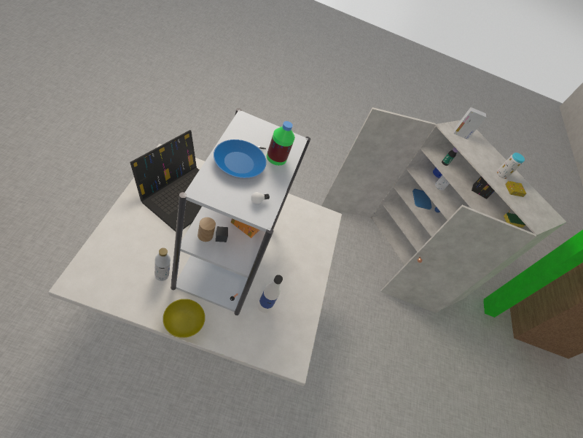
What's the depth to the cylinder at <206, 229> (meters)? Around 1.34 m.
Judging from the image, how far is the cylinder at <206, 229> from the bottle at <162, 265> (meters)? Straight line: 0.27 m.
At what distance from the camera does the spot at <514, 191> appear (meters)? Somewhere near 2.10 m.
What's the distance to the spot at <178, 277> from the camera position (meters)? Somewhere near 1.59 m.
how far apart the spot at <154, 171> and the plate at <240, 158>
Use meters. Straight line: 0.63 m.
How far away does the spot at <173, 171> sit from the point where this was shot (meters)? It's 1.84 m away.
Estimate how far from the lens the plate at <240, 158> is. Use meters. Maybe 1.28 m.
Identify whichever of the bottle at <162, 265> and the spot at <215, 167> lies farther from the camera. The bottle at <162, 265> is further away.
